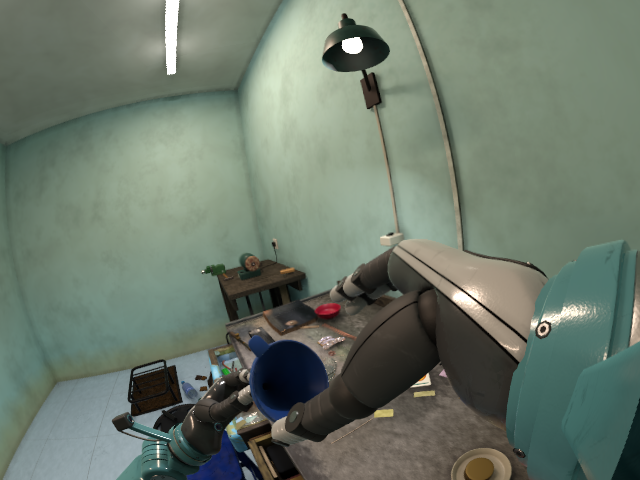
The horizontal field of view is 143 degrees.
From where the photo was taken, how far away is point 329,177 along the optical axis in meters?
1.161

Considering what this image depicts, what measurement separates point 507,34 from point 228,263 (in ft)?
8.199

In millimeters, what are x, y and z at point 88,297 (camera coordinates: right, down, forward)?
(-2170, 539, 1675)

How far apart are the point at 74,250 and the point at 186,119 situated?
1.661 metres

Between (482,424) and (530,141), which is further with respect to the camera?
(530,141)

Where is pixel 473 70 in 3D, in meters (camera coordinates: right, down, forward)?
(0.379, -0.419, 0.458)

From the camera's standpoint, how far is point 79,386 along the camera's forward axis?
4.655 ft

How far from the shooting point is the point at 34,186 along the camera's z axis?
51.86 inches

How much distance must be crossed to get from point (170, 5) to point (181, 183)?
1566 mm

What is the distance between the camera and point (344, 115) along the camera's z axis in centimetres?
95.3

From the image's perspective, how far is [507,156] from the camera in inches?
18.20

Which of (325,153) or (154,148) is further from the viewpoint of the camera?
(154,148)

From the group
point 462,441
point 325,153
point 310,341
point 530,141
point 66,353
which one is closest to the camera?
point 462,441

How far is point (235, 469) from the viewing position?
1.841ft

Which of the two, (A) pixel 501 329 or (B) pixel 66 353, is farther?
(B) pixel 66 353

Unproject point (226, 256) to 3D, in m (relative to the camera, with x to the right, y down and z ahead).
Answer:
(-0.892, 0.157, 2.341)

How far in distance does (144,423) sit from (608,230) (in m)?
2.376

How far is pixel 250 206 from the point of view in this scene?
7.981 feet

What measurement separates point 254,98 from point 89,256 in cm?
206.1

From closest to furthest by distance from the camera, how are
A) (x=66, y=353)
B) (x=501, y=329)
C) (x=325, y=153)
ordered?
(x=501, y=329) → (x=325, y=153) → (x=66, y=353)

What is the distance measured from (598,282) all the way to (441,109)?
27.98 inches

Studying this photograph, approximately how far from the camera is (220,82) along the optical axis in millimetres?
2020

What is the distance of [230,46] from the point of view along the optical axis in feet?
4.916
